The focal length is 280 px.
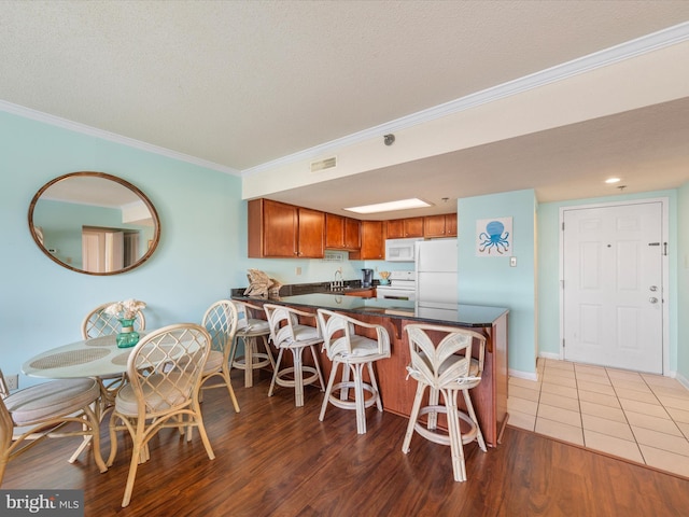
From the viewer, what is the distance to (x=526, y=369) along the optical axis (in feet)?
10.3

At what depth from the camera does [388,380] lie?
8.03 feet

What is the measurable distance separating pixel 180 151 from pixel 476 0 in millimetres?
2875

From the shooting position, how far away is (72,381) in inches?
73.0

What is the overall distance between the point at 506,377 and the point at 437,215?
9.54ft

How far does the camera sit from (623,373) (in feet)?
10.8

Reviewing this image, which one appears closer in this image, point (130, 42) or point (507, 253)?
point (130, 42)

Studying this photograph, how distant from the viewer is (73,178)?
7.81 feet

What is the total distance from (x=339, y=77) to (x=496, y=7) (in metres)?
0.86

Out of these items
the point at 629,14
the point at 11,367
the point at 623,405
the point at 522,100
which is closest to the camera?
the point at 629,14

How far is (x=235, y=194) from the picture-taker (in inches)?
141

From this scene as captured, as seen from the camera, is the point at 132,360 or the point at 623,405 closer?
the point at 132,360

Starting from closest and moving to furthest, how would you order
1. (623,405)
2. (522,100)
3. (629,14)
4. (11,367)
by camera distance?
(629,14) → (522,100) → (11,367) → (623,405)

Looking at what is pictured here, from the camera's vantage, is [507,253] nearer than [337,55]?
No

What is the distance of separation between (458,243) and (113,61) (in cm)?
356

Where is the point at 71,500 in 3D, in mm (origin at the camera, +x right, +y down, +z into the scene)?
(-1485, 1315, 1523)

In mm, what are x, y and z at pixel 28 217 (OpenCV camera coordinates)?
(-2457, -322, 2178)

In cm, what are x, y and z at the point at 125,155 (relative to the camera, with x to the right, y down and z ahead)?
(-209, -98, 267)

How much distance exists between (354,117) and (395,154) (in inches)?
17.2

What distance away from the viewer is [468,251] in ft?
11.4

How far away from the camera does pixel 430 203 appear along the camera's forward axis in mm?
3783

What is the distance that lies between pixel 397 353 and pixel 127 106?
9.42 feet

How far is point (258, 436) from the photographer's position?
2.08 meters
